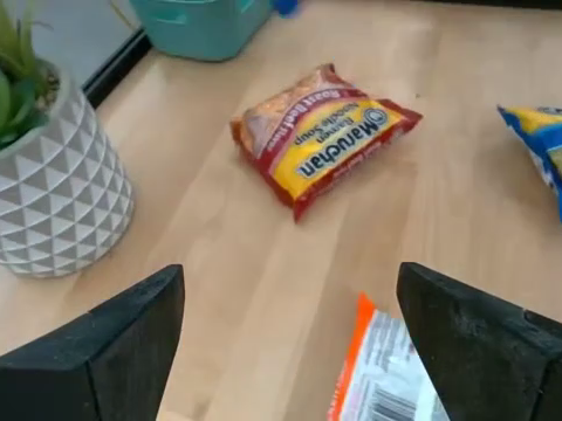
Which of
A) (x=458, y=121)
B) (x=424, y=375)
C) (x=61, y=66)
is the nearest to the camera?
(x=424, y=375)

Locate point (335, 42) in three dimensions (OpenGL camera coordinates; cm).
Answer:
(6.4, 19.8, -45.2)

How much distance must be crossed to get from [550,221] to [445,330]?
0.883 ft

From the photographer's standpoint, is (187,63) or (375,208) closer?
(375,208)

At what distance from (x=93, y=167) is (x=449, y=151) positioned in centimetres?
29.3

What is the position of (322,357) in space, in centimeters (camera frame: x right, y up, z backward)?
(2.7, -9.6, -24.8)

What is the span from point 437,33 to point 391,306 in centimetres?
34.5

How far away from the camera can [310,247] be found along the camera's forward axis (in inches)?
11.65

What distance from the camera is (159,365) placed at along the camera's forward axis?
82 mm

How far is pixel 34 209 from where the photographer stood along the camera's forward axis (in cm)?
23.1

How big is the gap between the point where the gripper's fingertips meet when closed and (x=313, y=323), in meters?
0.163

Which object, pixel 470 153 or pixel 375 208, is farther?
pixel 470 153

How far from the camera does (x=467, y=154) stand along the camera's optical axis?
1.111ft

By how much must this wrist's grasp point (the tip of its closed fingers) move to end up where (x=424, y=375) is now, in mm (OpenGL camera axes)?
(73, -70, -98)

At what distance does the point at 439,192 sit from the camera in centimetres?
31.8

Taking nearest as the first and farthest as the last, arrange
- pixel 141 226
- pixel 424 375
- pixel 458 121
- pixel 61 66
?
pixel 424 375 → pixel 61 66 → pixel 141 226 → pixel 458 121

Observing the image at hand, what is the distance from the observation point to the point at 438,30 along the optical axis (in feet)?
1.474

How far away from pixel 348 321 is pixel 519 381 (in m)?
0.201

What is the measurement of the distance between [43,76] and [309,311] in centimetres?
23.9

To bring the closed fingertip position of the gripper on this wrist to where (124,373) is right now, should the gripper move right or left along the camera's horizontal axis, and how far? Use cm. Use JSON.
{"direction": "left", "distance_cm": 3.3}

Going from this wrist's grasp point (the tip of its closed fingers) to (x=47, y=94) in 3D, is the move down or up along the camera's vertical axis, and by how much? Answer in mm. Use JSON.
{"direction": "up", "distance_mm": 96}

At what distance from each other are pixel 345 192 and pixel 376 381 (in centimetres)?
15.9

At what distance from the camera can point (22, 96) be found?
0.717 feet

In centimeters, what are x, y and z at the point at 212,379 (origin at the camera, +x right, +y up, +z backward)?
(-4.5, -11.0, -24.4)

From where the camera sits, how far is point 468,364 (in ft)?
0.256

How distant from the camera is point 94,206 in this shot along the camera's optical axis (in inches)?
10.51

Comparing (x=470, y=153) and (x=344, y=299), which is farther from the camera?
(x=470, y=153)
